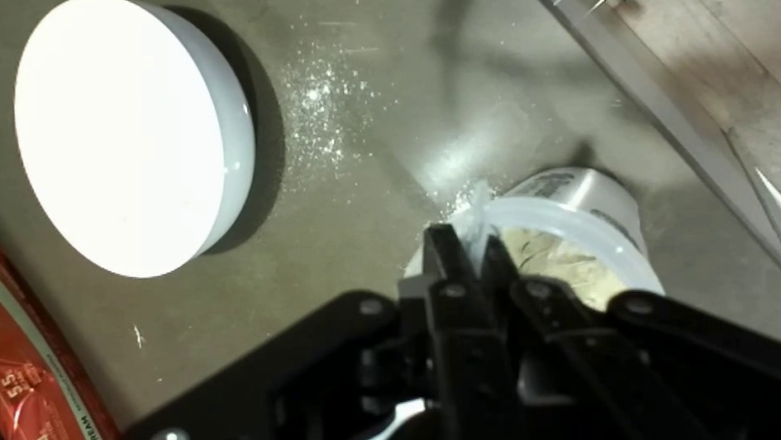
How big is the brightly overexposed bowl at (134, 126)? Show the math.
Real span ≈ 16.3 cm
Edges: (60, 4), (202, 252)
Apparent span = √((202 - 60)² + (252 - 4)²) = 286 px
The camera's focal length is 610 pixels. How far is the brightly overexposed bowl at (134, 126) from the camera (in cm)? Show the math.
Distance = focal length · real span / apparent span = 610 · 16.3 / 286 = 34.8 cm
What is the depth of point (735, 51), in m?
1.030
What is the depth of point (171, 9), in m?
0.394
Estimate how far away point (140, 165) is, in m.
0.376
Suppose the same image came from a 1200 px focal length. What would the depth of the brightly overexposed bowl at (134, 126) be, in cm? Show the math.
Distance = focal length · real span / apparent span = 1200 · 16.3 / 286 = 68.4 cm
